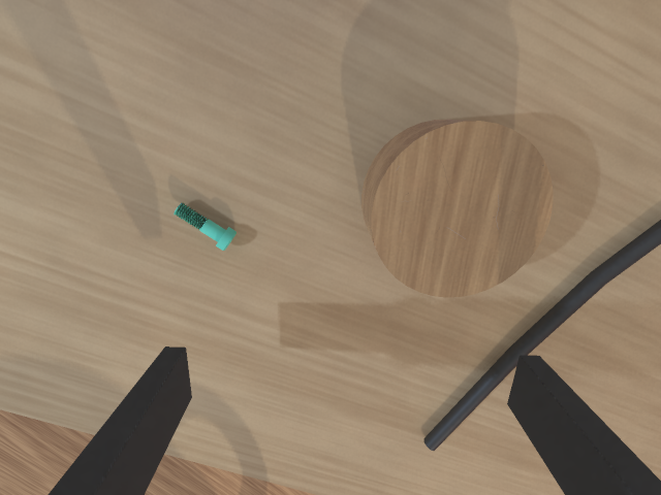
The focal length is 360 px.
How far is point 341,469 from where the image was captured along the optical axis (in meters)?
0.16

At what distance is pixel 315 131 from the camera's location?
111 millimetres

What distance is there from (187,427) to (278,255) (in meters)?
0.09

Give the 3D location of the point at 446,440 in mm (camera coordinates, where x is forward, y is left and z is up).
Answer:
(160, -52, -87)

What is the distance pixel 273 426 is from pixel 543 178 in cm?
13.9

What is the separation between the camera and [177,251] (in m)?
0.12

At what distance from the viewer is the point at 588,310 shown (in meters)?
0.14

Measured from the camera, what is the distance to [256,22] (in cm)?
10.0

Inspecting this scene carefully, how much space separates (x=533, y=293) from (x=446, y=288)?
5.1cm

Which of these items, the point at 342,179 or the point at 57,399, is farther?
the point at 57,399

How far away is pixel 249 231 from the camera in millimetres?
122

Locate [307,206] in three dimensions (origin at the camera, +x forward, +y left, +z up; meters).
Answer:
(0.120, 0.008, 0.014)

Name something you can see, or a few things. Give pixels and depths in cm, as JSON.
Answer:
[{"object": "bolt", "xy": [206, 226], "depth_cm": 11.5}, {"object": "cylinder", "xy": [457, 205], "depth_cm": 9.7}]

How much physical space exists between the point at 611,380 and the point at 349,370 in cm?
11.2

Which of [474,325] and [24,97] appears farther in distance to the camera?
[474,325]

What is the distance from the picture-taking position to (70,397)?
145 millimetres

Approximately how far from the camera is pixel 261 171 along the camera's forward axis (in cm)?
11.5
